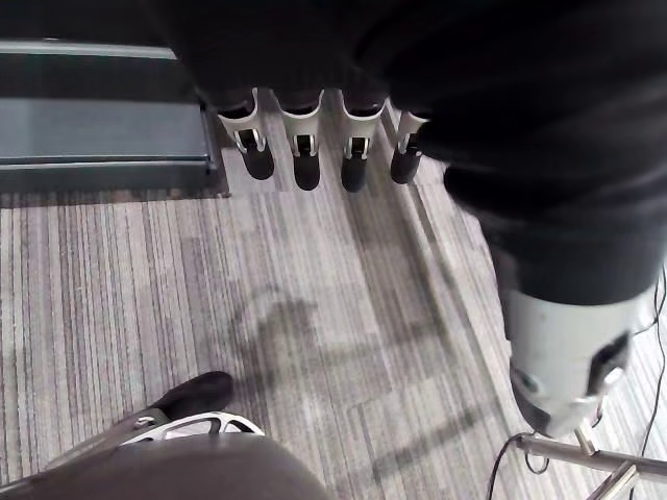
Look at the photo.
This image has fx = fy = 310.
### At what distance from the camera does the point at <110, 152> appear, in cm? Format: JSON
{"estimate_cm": 46}

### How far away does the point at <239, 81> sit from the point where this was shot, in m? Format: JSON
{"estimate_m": 0.08}

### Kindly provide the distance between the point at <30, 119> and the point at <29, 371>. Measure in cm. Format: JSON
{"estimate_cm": 37}

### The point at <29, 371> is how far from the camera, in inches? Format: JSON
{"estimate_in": 19}

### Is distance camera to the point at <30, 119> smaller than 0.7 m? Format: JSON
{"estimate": true}

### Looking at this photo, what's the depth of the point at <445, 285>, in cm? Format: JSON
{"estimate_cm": 76}

